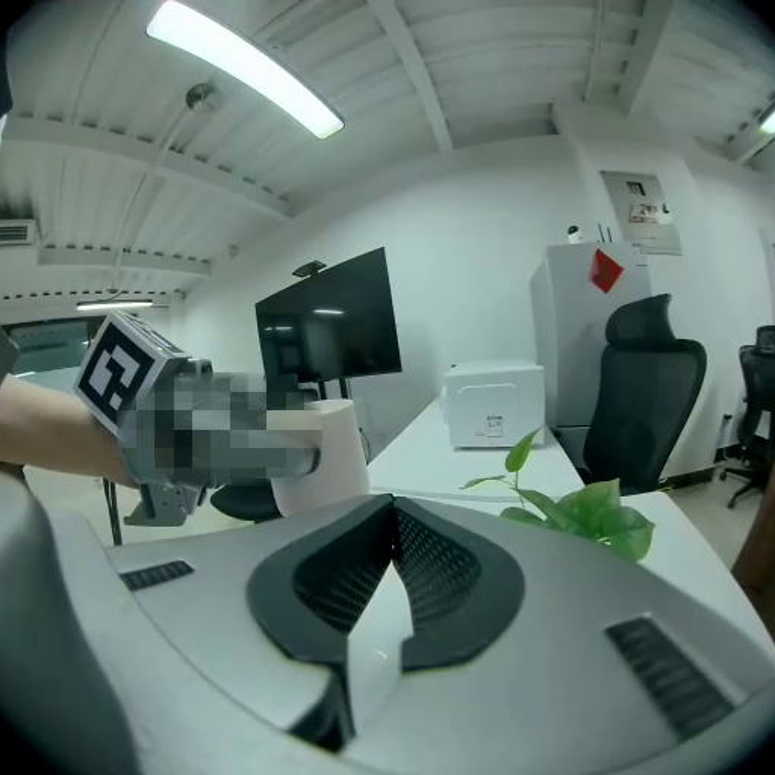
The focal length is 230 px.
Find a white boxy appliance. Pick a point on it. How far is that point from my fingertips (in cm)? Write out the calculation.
Where the fingertips would meet: at (381, 491), depth ≈ 10.7 cm
White boxy appliance: at (494, 401), depth ≈ 64.5 cm
Forward = object depth − fingertip depth = 64.5 − 10.7 = 53.8 cm
Right of the fingertips ≈ 30.0 cm
Down from the fingertips ≈ -0.1 cm
Distance = √(forward² + right² + down²) = √(53.8² + 30.0² + (-0.1)²) = 61.6 cm
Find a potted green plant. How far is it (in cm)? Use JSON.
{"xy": [591, 512], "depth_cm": 16.9}
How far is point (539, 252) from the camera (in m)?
1.222
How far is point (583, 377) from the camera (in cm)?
83.5
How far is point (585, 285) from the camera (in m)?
0.772
